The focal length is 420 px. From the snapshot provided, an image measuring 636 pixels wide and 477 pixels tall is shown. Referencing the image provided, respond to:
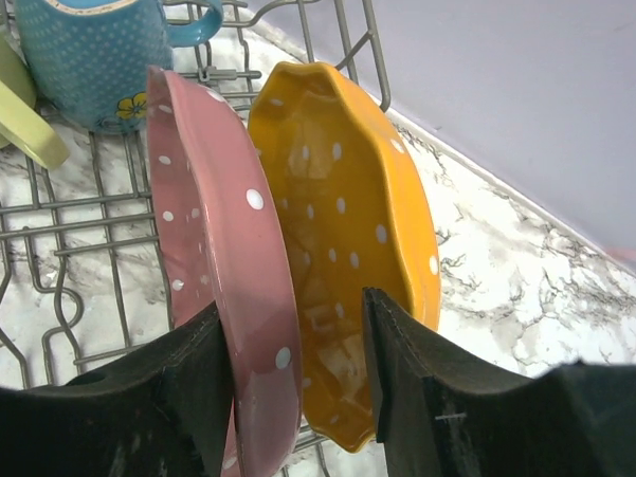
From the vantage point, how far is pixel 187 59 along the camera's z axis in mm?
310

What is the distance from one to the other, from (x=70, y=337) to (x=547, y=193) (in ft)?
1.44

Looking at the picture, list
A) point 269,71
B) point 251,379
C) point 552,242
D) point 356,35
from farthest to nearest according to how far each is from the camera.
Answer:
point 552,242 > point 269,71 > point 356,35 > point 251,379

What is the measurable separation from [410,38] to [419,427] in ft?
1.04

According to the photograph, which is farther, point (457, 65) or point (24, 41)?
point (457, 65)

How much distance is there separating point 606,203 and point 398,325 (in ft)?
1.33

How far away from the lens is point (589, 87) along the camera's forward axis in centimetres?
29.8

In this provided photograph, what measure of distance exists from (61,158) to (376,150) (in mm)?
194

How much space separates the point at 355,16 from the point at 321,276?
0.20 m

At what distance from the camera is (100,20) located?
0.613 ft

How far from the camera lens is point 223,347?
0.372 ft

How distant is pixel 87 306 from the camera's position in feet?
0.89

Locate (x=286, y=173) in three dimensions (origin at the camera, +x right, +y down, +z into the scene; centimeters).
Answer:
(-1.9, -4.0, 25.7)

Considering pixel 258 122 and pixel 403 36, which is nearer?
pixel 258 122

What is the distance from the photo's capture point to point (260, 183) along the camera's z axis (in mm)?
130

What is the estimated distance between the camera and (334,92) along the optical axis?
0.17 m

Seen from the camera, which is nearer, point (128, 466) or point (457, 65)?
point (128, 466)

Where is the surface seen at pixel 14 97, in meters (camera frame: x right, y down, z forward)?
(-0.146, -0.068, 0.200)

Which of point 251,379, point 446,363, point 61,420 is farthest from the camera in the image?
point 251,379

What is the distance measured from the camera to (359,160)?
170 millimetres

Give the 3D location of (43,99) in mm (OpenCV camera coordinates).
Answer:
(-180, -91, 273)

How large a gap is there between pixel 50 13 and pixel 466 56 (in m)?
0.27

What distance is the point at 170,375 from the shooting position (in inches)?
3.03
